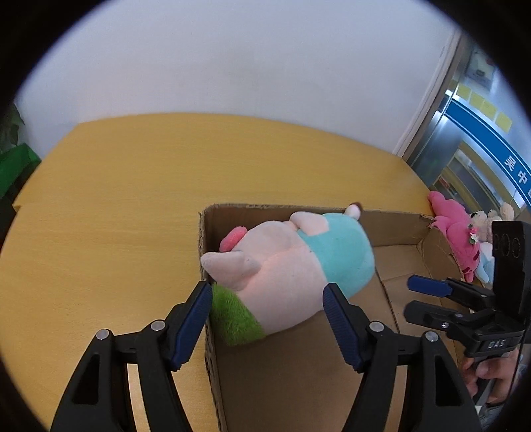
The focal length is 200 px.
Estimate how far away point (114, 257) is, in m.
0.20
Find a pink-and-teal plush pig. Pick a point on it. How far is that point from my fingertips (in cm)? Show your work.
Where the fingertips would meet: pixel (266, 283), depth ≈ 13.1 cm
Pink-and-teal plush pig: pixel (288, 263), depth ≈ 14.3 cm
Ahead = object depth - fingertip depth = 14.3 - 13.1 = 1.2 cm
Right of the fingertips ≈ 1.6 cm
Down from the fingertips ≈ -1.2 cm
Straight-line distance = sqrt(ahead^2 + right^2 + down^2) = sqrt(1.2^2 + 1.6^2 + (-1.2)^2) = 2.3 cm
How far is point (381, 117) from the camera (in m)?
0.62
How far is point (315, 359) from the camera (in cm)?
17.9
